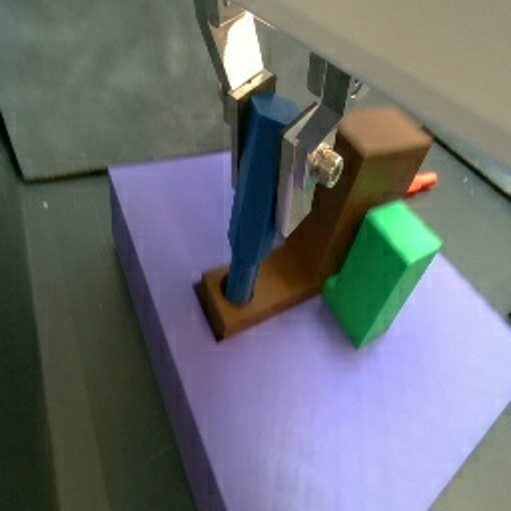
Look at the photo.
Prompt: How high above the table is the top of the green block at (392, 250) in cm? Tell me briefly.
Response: It reaches 11 cm.

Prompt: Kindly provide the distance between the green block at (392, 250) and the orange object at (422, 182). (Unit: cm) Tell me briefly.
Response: Estimated: 33 cm.

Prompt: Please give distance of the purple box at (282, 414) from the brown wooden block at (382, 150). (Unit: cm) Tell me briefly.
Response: ~11 cm

